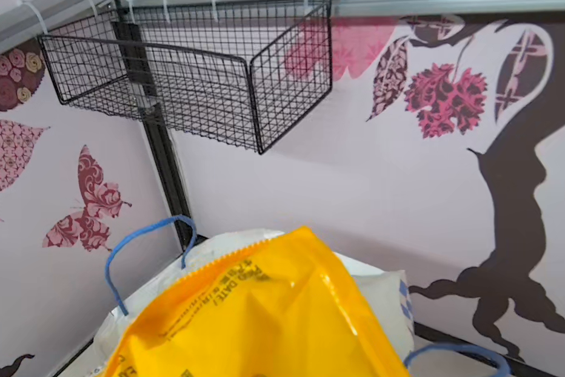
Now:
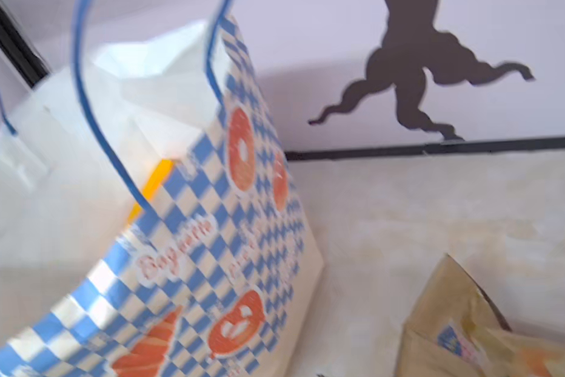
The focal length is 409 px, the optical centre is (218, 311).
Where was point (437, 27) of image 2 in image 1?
[531, 276]
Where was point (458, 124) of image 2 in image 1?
[524, 349]
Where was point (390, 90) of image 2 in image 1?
[474, 300]
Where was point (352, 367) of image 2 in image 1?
out of view
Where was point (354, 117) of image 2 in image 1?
[435, 304]
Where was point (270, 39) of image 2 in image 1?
[386, 222]
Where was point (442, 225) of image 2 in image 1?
out of view
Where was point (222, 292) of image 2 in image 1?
out of view
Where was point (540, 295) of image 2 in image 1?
out of view
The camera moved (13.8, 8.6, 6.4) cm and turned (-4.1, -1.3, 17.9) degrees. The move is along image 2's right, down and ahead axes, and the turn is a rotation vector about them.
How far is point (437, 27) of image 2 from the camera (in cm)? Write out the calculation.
In image 1: (531, 276)
Lens distortion: small, but non-square pixels can throw off triangulation
Depth by eye ~ 43.6 cm
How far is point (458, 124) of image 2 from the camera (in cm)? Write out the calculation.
In image 1: (524, 349)
Lens distortion: small, but non-square pixels can throw off triangulation
Depth by eye ~ 49.7 cm
